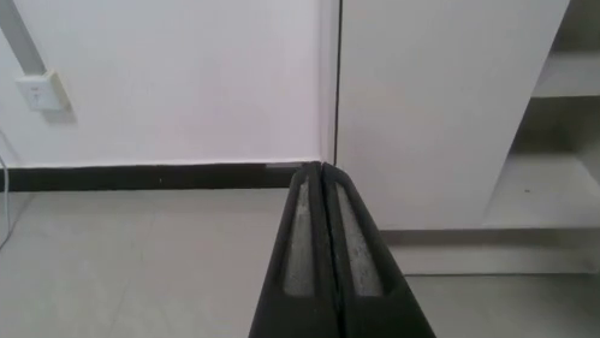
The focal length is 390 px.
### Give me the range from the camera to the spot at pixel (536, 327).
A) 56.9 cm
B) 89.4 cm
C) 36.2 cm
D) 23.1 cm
A

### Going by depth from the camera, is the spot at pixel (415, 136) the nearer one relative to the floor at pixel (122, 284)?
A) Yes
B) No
A

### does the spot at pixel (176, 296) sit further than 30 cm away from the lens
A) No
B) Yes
B

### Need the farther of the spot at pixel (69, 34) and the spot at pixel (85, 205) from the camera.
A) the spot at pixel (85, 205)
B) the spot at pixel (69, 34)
A

